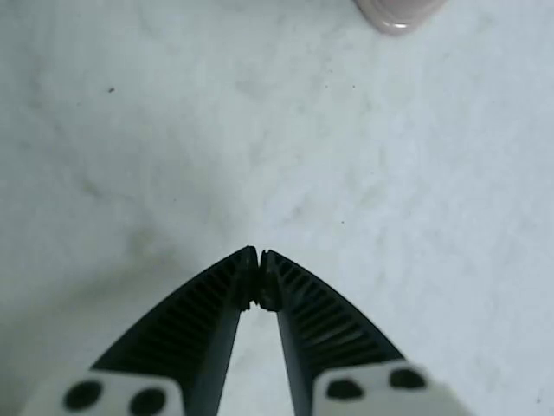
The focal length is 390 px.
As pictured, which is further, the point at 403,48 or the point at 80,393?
the point at 403,48

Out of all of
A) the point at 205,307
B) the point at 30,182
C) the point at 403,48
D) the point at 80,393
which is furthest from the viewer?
the point at 403,48

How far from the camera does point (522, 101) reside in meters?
0.251

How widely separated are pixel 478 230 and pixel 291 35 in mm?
158

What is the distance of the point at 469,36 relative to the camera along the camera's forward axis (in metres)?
0.230

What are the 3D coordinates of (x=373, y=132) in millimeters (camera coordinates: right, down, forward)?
(46, -40, 207)

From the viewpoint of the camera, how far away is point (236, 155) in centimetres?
17.8

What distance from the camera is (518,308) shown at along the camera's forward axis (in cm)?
24.8

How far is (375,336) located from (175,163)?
0.113 meters

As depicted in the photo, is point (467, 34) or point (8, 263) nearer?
point (8, 263)

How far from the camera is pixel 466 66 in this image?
0.231 metres

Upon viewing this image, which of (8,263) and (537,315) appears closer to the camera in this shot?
(8,263)

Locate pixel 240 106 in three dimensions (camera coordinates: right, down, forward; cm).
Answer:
(-2.1, -4.7, 17.9)

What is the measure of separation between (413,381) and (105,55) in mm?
157

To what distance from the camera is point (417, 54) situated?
21.6cm

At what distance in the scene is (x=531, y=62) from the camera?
0.825ft

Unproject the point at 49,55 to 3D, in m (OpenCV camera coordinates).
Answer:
(-0.091, -0.058, 0.150)

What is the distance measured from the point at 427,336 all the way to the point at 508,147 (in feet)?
0.424

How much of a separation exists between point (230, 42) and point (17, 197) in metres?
0.108

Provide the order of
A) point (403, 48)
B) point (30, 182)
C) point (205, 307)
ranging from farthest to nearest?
1. point (403, 48)
2. point (30, 182)
3. point (205, 307)

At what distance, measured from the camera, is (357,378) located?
0.079 m

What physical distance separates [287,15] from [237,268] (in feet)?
0.425

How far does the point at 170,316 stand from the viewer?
3.91 inches
